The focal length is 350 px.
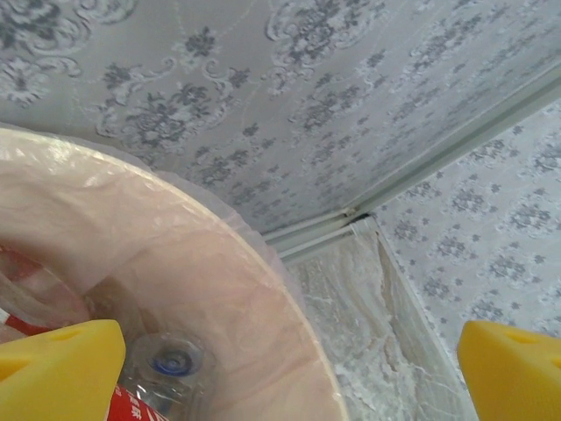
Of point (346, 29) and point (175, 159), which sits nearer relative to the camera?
point (346, 29)

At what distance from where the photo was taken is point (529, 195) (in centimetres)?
47.7

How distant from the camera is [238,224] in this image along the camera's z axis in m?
0.153

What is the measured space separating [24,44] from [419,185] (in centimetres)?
58.8

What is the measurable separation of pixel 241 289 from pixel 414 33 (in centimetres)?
17.3

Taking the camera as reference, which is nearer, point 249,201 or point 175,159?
point 175,159

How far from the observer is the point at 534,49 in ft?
1.042

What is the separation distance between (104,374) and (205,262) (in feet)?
0.272

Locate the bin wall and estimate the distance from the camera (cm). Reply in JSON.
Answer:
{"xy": [220, 290], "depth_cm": 17.4}

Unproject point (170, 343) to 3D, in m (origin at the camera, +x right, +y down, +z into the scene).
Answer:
(-0.071, 0.083, 0.213)

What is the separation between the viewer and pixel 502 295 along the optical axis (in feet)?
1.749

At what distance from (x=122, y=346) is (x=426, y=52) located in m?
0.239

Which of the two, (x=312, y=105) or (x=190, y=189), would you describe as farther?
(x=312, y=105)

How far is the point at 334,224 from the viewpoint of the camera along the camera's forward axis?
625mm

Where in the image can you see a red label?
(134,408)

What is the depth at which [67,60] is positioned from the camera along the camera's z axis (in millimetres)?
114

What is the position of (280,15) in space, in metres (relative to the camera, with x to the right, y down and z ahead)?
(-0.002, -0.079, 0.138)

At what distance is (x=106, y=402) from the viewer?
0.087m

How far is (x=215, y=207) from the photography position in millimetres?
150

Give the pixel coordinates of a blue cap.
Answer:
(173,363)
